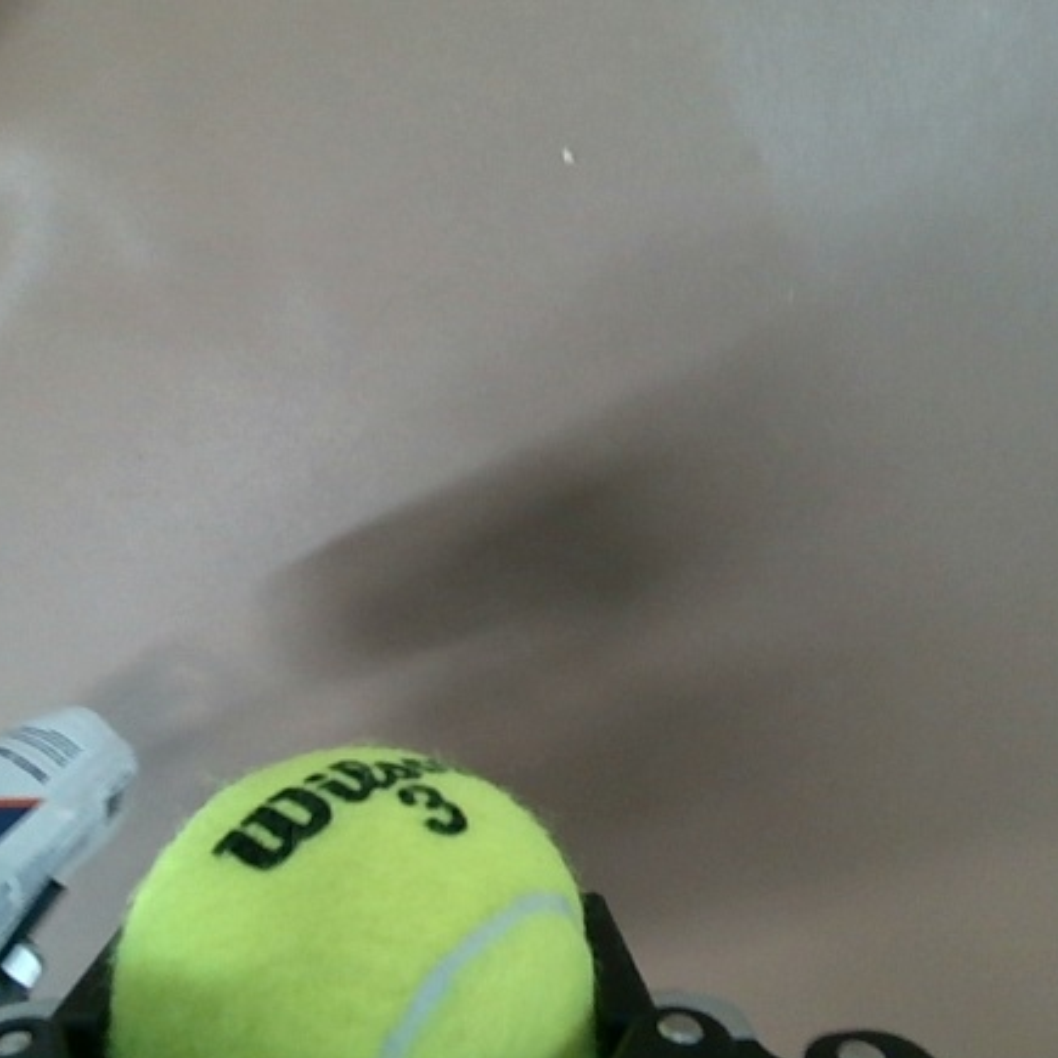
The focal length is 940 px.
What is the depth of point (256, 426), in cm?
50.7
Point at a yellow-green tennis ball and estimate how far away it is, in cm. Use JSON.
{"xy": [356, 974], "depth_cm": 11.8}
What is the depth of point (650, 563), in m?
0.457
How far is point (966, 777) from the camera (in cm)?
43.9
